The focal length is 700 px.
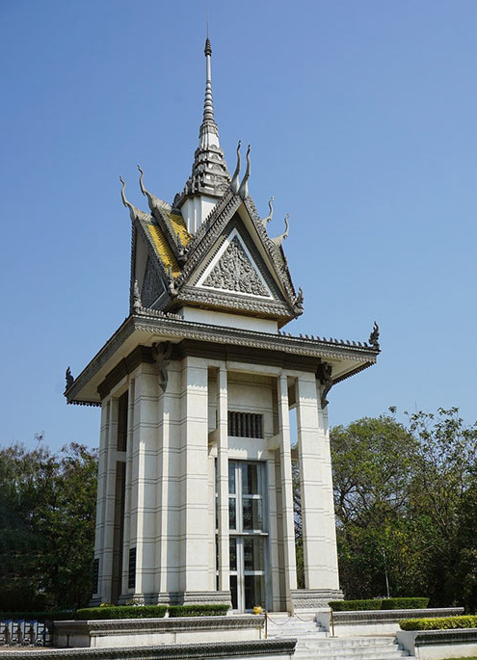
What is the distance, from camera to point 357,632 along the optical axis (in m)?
18.8

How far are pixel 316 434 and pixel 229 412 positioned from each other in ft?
9.72

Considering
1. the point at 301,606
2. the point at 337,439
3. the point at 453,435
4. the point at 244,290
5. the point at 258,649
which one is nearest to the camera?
the point at 258,649

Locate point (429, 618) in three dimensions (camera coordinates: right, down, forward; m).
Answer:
(5.18, 7.82, 18.93)

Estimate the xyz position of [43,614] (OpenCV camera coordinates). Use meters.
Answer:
(-6.75, 9.85, 24.15)

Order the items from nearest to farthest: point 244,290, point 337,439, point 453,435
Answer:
point 244,290 < point 453,435 < point 337,439

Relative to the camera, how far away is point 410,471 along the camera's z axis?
38241mm

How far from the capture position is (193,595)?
19.0 metres

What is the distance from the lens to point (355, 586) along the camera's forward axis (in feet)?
115

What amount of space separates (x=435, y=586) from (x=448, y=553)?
1558 millimetres

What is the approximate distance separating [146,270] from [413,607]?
14655 millimetres

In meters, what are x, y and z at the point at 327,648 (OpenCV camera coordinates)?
(2.11, 7.59, 16.58)

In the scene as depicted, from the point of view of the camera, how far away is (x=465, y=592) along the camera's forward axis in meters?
25.4

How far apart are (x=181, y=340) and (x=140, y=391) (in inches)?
80.6

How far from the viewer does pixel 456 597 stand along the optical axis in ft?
86.0

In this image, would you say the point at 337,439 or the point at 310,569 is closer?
the point at 310,569

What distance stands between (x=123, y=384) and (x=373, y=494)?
72.1ft

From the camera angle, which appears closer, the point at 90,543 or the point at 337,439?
the point at 90,543

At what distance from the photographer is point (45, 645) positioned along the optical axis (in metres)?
18.5

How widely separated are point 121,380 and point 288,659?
11140 mm

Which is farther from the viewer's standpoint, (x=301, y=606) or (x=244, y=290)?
(x=244, y=290)

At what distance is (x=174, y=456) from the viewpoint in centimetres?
2087

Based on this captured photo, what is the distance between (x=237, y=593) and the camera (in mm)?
21046
